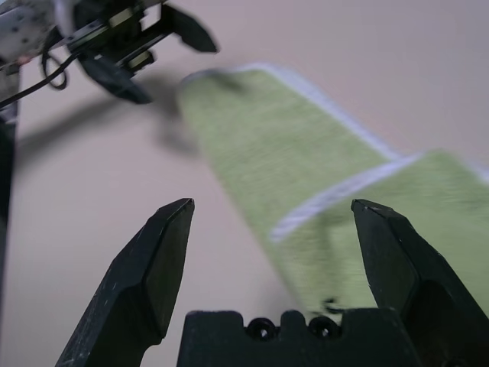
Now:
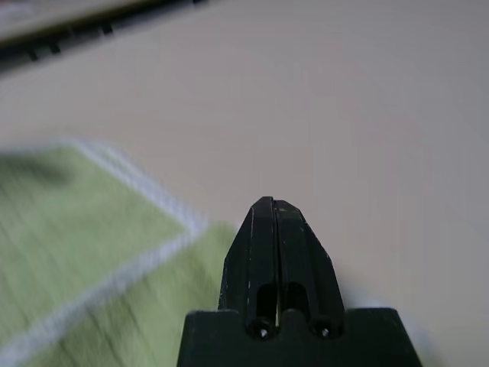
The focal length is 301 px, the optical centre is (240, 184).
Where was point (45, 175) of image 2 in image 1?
[225, 87]
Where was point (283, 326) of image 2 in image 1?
on the gripper
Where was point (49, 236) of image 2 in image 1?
[239, 140]
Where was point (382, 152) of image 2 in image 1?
out of view
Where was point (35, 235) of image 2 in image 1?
[227, 137]
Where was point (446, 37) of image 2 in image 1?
out of view
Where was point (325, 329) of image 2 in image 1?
on the gripper
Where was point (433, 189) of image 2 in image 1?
out of view
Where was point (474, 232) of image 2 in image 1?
out of view
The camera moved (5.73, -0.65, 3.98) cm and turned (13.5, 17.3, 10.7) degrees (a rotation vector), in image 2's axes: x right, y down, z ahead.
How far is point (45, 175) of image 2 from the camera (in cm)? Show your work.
Same point in image 1: (225, 87)
Lens distortion: small
Without the rotation = (225, 87) rotated by (-13.5, -17.3, -10.7) degrees = (121, 170)
Disparity in x = 121 - 45 = 76 px
Pixels from centre = 121 - 240 = -119 px
Depth = (focal length * move right - pixels from centre * move ahead) / disparity = (301 * 5.73 - (-119) * 3.98) / 76 = (1724.73 - (-473.62)) / 76 = 2198.35 / 76 = 28.9 cm
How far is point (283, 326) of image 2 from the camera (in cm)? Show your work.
Same point in image 1: it moves with the camera, so can't triangulate
Depth by eye ~ 6.2 cm
